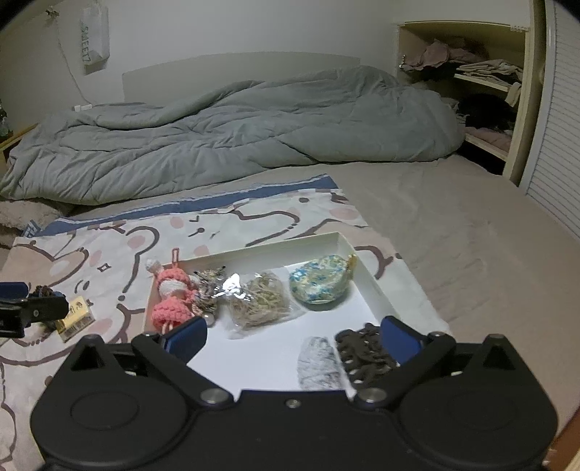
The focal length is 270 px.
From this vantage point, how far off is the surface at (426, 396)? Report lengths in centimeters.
around 5.1 cm
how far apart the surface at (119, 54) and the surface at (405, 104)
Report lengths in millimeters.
around 1289 mm
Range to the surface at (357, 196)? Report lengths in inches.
around 26.1 in
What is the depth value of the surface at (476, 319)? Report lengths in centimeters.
around 36.1 cm
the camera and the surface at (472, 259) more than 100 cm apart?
no
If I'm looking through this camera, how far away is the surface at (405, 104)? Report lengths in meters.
around 0.893 m
